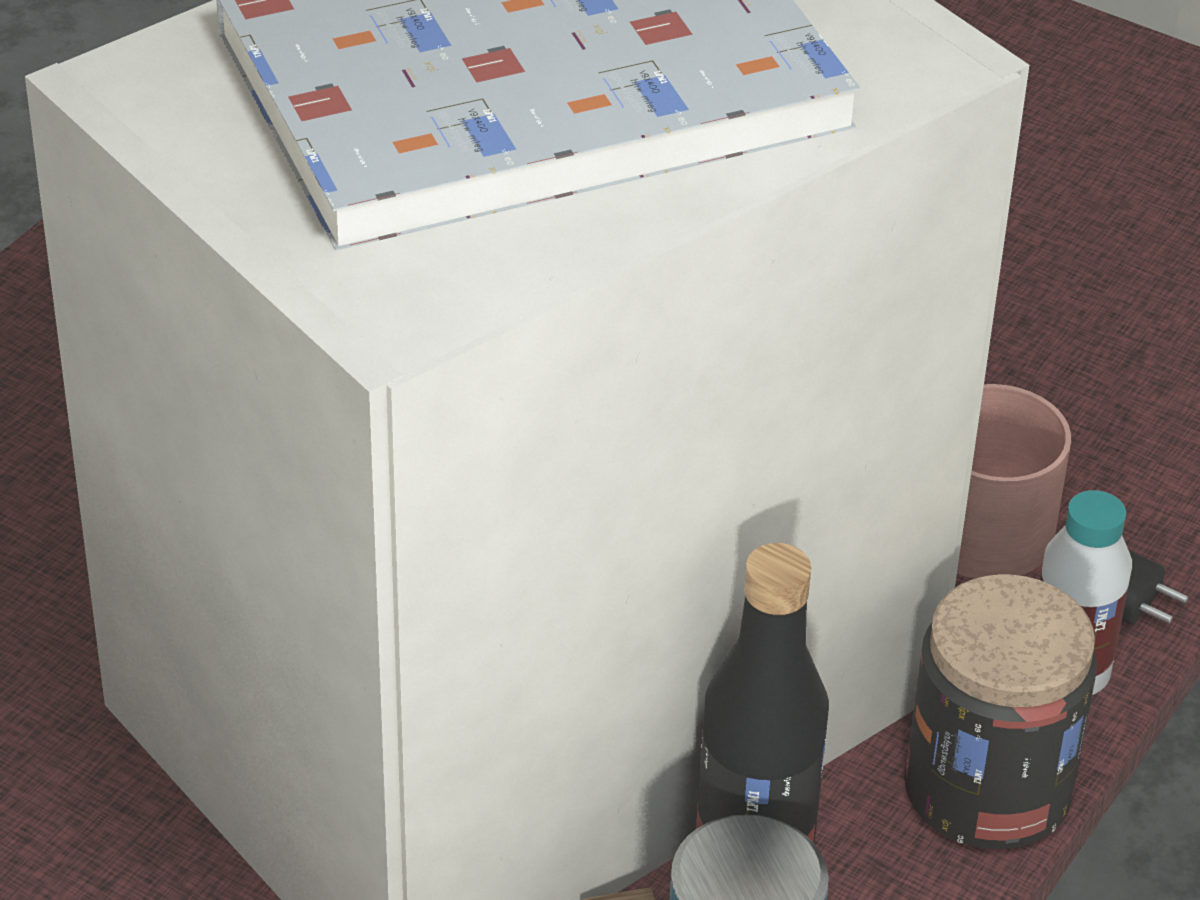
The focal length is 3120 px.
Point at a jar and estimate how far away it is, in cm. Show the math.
Location: (1000, 711)
Edges: (982, 847), (1021, 576)
Span in the image = √((1021 − 982)² + (847 − 576)²) = 274 px
Actual span ≈ 14.3 cm
Distance = focal length × actual span ÷ span in the image = 3120 × 14.3 ÷ 274 = 162.8 cm
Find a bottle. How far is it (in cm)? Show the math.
Location: (767, 704)
Edges: (709, 684), (827, 696)
Span in the image = √((827 − 709)² + (696 − 684)²) = 119 px
Actual span ≈ 5.7 cm
Distance = focal length × actual span ÷ span in the image = 3120 × 5.7 ÷ 119 = 149.4 cm
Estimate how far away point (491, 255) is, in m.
1.313
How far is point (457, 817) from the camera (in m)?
1.459
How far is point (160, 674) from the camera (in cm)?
158.9
